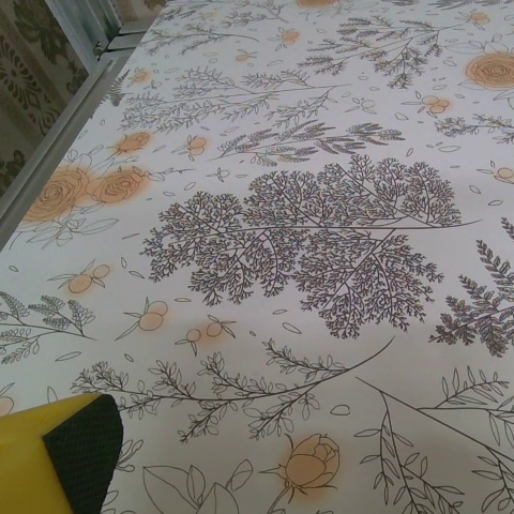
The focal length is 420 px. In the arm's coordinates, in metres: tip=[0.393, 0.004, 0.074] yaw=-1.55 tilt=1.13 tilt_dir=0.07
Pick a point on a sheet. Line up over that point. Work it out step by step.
Sheet: pixel (337, 227)
Where the gripper would land: (342, 469)
Error right in the image ≈ 0.003 m
Error up in the image ≈ 0.106 m
Image right, in the arm's axes = (cos(yaw), sin(yaw)) = (cos(-1.55), sin(-1.55)) = (0.021, -1.000)
Image up, in the arm's axes = (-sin(yaw), cos(yaw)) = (1.000, 0.021)
Move = error right · image right + error up · image up = 0.003 · (0.021, -1.000) + 0.106 · (1.000, 0.021) = (0.106, -0.001) m
Goal = tip + move = (0.393, 0.004) + (0.106, -0.001) = (0.499, 0.003) m
Distance to move = √(0.106² + (-0.001)²) = 0.106 m
Lined up before moving (within 0.02 m)? 0.106 ≥ 0.02, so no
